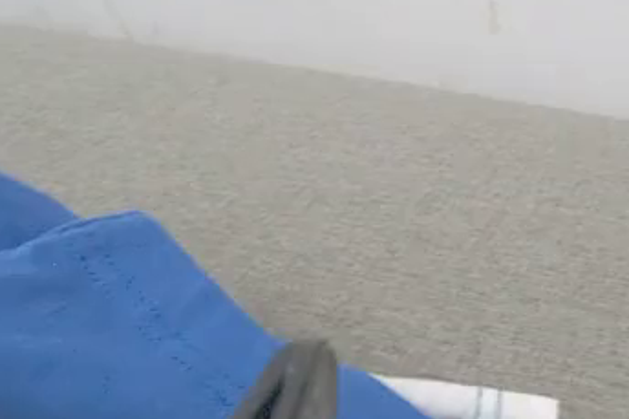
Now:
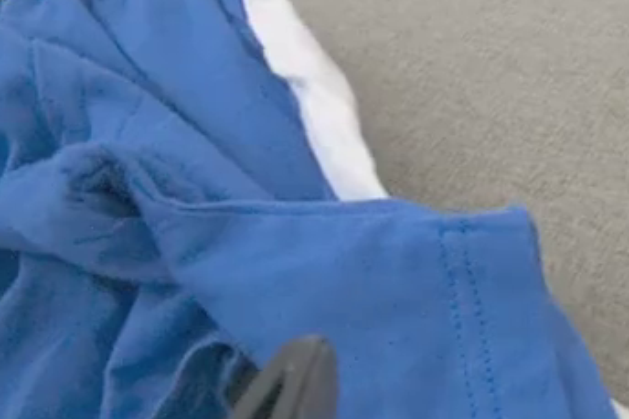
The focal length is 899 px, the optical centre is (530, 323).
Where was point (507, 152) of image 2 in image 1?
[310, 283]
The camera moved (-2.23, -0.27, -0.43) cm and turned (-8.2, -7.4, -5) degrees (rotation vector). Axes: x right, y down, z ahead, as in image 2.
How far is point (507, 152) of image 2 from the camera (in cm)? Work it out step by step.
Match in image 1: (310, 283)
Lens distortion: small
With the camera's turn undone = (310, 283) rotated by (8.2, 7.4, 5) degrees = (437, 141)
Shift in x = 437 - 507 = -70 px
Pixels from centre = 437 - 530 = -93 px
Depth = (focal length × move right - pixels from centre × move ahead) / shift = (899 × (-2.23) - (-93) × (-0.43)) / (-70) = (-2004.77 - 39.99) / (-70) = -2044.76 / (-70) = 29.2 cm
